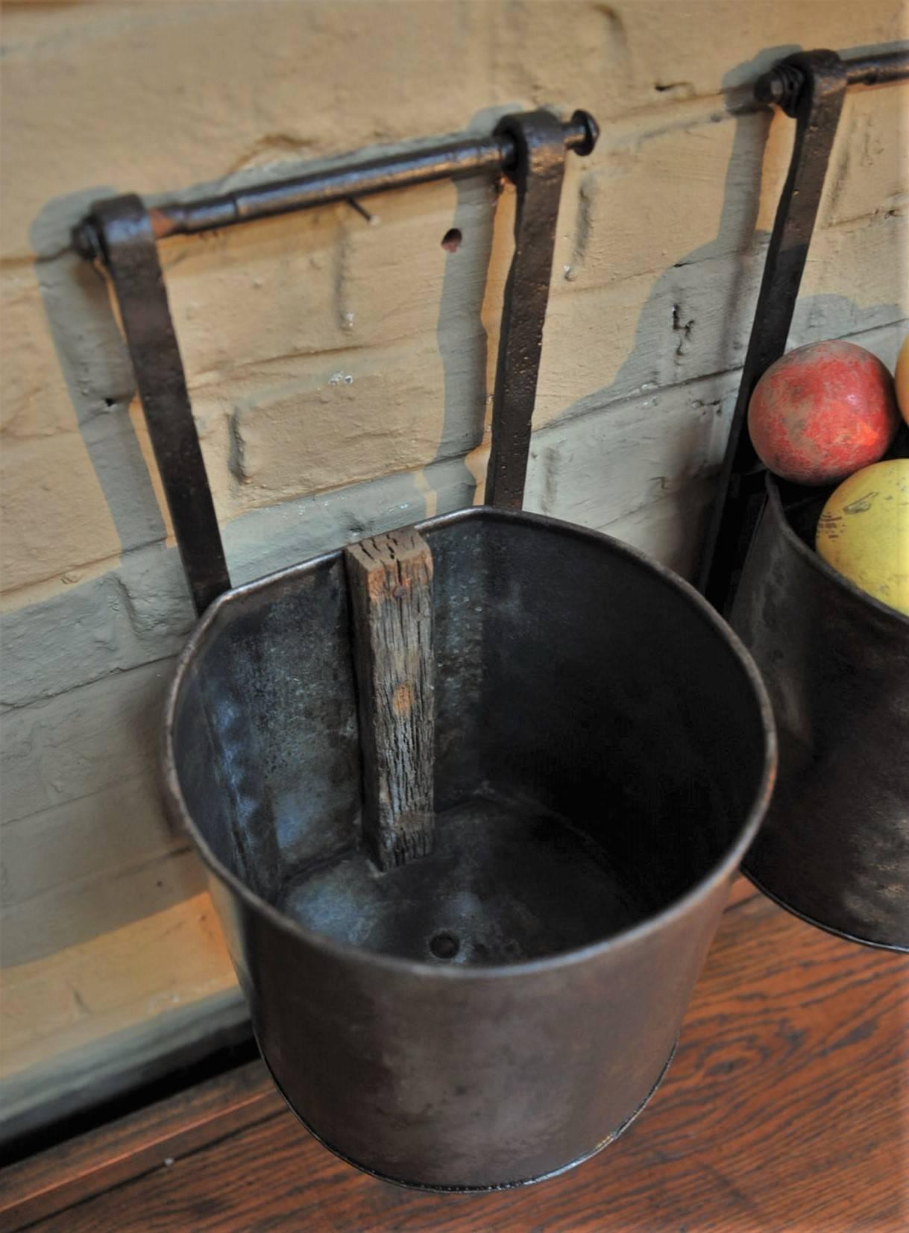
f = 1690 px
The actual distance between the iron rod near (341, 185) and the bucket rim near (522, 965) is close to 31 cm.
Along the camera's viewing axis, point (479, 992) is 60 cm out.
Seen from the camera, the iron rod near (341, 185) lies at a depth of 66 cm.
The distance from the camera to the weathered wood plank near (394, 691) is 77 cm.
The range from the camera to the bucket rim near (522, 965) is 60 cm.
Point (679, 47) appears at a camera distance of 72 cm.
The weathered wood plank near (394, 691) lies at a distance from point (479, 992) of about 20 cm.
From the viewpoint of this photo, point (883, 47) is 76 cm away.
